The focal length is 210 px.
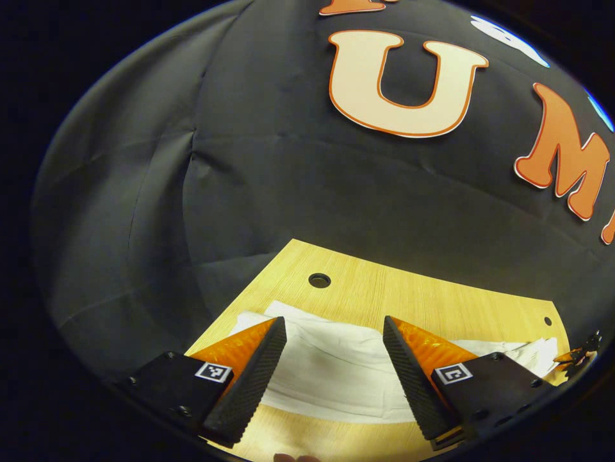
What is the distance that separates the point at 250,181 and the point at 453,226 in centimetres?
49.7

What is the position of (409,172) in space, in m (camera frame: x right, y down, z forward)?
(0.193, -0.130, 0.346)

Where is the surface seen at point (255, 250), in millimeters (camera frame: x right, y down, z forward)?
(-166, 69, 631)

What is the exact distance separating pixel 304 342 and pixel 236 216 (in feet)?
1.343

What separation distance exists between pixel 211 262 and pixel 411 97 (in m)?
0.712

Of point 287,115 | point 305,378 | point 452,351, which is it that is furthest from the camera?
point 287,115

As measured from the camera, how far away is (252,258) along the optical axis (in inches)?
25.26

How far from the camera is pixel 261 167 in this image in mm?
471

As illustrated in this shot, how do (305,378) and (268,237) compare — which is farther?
(268,237)

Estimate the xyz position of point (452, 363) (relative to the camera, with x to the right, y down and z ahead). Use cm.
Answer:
(7.0, 7.7, 6.2)

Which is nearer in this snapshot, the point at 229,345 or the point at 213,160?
the point at 229,345

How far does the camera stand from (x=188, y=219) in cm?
53.3

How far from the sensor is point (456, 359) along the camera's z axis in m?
0.064

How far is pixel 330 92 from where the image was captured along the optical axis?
31.4 centimetres

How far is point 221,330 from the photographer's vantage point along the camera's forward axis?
0.344 metres

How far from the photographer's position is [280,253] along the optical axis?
2.006 feet

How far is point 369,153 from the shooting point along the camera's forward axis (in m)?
0.362

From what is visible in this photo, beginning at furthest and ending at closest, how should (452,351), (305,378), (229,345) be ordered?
(305,378)
(229,345)
(452,351)

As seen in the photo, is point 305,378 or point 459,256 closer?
point 305,378

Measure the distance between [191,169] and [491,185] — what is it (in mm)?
701

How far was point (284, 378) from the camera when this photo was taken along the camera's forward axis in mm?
262

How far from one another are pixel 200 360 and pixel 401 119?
0.432m

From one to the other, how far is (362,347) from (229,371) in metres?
0.349
